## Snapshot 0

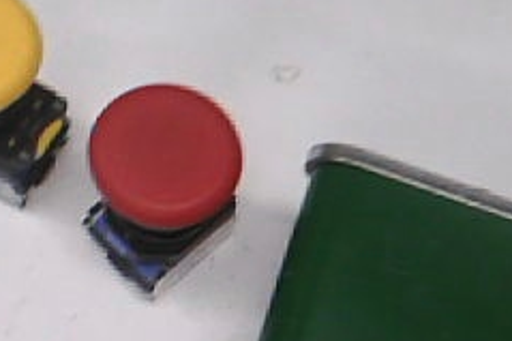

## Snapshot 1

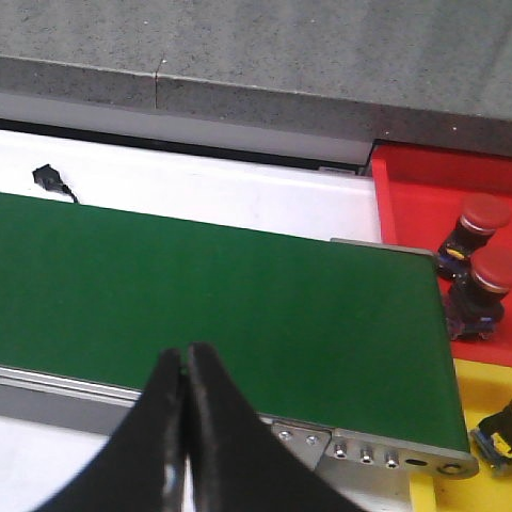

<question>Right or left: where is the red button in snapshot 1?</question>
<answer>right</answer>
